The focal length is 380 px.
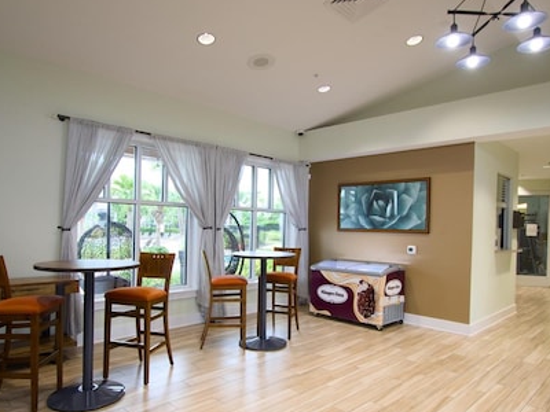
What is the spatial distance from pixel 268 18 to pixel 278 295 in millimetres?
3920

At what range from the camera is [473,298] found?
4718mm

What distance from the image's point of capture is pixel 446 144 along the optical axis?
4930 mm

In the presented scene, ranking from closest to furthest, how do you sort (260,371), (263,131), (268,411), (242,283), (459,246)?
1. (268,411)
2. (260,371)
3. (242,283)
4. (459,246)
5. (263,131)

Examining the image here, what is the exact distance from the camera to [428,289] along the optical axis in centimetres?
502

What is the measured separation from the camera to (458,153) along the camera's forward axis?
4.88 m

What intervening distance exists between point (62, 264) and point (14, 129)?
5.19 ft

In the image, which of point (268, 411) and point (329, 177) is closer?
point (268, 411)

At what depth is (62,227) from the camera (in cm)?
377

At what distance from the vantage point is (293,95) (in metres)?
5.08

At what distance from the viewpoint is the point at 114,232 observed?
4292 millimetres

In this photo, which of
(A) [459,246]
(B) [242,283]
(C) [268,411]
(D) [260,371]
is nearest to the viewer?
(C) [268,411]

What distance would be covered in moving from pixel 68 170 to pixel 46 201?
0.36m

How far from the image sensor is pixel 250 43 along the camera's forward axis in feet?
12.8

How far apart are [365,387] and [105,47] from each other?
382cm

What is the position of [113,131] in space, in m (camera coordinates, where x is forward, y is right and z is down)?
(4.12, -1.73, -0.79)

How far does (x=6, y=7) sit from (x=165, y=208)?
243 cm

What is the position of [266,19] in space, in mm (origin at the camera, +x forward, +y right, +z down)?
(3614, -85, -1684)

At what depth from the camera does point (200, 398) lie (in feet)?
8.99

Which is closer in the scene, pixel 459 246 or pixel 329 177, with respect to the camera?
pixel 459 246

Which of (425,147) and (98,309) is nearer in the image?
(98,309)

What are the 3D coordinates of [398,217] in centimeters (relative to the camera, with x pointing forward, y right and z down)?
(535, 170, 18)

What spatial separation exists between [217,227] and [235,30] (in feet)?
7.63
